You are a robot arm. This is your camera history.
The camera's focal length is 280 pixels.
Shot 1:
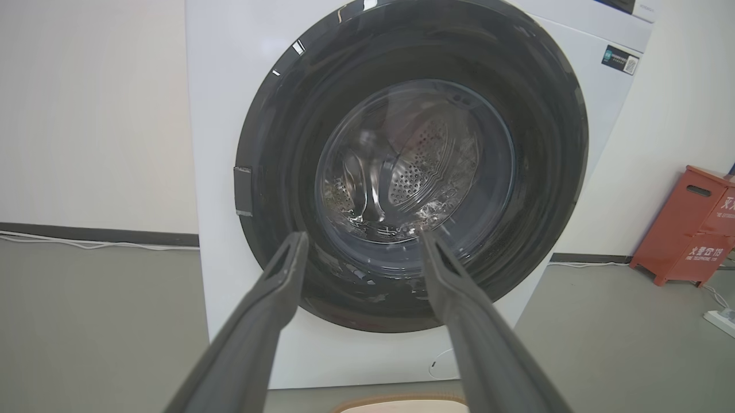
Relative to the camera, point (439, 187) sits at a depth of 45.4 centimetres.
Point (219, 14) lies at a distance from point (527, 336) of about 97.5 centimetres.
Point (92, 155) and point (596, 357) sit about 165.1 centimetres from each other.
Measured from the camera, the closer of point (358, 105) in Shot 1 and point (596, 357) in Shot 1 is point (358, 105) in Shot 1.
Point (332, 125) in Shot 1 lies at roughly 35.6 centimetres from the camera.
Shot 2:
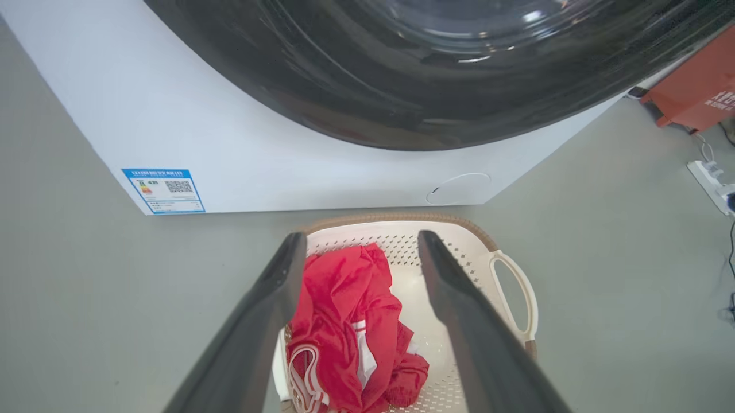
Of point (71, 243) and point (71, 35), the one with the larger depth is point (71, 243).
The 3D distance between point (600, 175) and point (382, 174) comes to 67.3 centimetres.
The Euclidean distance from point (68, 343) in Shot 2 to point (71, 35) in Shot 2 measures 36.3 centimetres.
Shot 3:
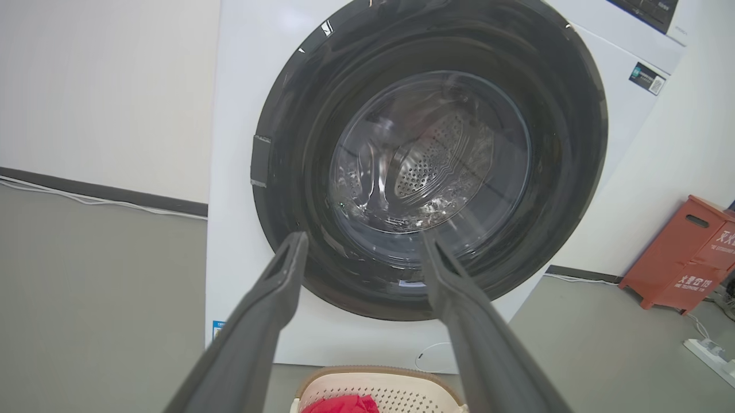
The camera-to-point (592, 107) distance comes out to 34.5 centimetres.
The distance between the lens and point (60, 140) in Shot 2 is 43.0 centimetres.
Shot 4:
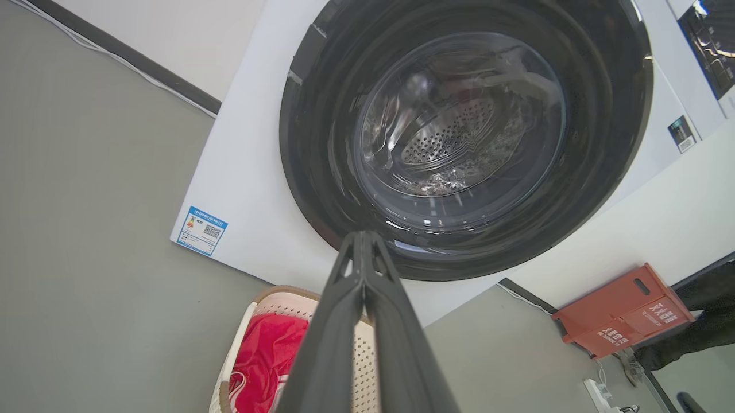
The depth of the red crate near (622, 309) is 103.9 centimetres.
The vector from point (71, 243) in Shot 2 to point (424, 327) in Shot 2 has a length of 52.8 centimetres.
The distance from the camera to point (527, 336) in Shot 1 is 76.7 centimetres.
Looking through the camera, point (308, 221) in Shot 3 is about 39.9 centimetres away.
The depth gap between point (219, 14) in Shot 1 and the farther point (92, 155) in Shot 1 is 59.1 centimetres.
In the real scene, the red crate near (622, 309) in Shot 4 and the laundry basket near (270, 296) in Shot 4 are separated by 133.4 centimetres, point to point.
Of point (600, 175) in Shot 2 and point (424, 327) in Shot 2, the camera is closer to point (424, 327) in Shot 2.
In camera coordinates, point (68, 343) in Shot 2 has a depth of 32.5 centimetres.
